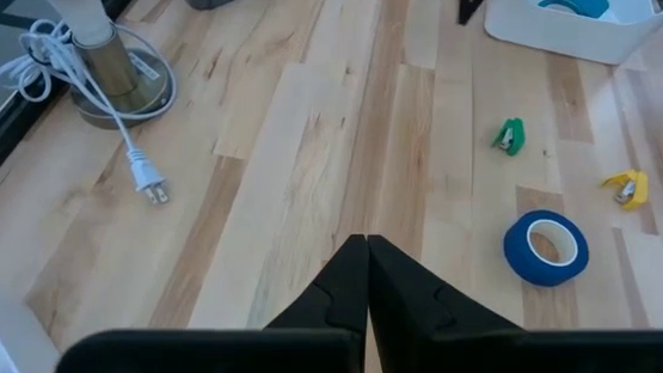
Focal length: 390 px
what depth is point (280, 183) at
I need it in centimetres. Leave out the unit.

37.0

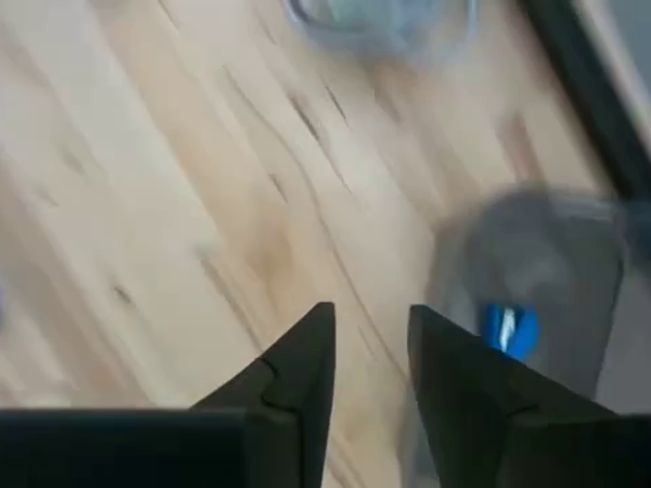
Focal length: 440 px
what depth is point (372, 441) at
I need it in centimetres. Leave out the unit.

28.4

